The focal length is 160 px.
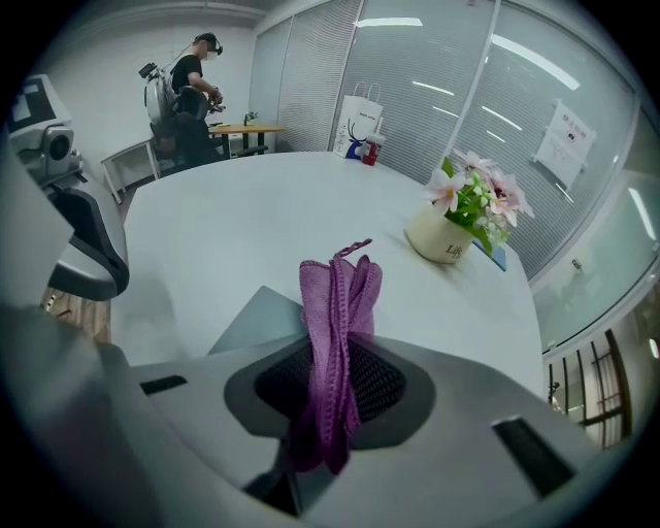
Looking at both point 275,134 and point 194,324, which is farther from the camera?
point 275,134

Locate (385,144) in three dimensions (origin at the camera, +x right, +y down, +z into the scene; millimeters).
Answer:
(439, -946, 1082)

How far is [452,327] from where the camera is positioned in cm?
16.6

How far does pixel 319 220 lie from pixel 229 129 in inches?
74.56

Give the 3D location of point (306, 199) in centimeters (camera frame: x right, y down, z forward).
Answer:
(-5.1, -12.2, 30.4)

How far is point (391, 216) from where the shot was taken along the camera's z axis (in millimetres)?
333

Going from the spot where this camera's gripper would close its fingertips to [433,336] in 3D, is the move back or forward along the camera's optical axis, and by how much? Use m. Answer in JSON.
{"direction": "forward", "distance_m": 0.048}

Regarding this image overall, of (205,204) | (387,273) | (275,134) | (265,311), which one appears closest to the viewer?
(265,311)

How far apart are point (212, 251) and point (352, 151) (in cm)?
72.3

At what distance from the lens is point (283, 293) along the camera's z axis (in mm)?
158

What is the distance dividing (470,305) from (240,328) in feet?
1.033

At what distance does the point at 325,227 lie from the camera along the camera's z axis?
0.250 meters

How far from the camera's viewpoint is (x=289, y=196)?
0.982ft

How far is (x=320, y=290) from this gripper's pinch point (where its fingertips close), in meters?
0.031

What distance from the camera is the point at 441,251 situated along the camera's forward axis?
0.754ft

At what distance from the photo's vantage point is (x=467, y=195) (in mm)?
164

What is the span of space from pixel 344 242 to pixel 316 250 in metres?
0.049

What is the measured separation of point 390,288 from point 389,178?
1.759 feet

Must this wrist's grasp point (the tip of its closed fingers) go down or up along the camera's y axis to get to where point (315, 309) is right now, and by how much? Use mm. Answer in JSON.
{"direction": "up", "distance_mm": 18}

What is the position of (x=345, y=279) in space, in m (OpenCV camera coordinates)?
(0.011, 0.016, 0.116)

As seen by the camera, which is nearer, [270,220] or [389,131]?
[270,220]

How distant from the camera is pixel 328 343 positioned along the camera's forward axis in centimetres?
9.3

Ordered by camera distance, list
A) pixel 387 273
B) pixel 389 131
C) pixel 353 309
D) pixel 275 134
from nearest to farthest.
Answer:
pixel 353 309 < pixel 387 273 < pixel 389 131 < pixel 275 134

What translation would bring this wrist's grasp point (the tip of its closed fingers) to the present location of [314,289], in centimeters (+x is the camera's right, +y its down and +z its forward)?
(-0.6, -3.1, 0.5)

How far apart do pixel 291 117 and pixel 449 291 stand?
95.90 inches

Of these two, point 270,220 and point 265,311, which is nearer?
point 265,311

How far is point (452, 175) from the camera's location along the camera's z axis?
16.9 centimetres
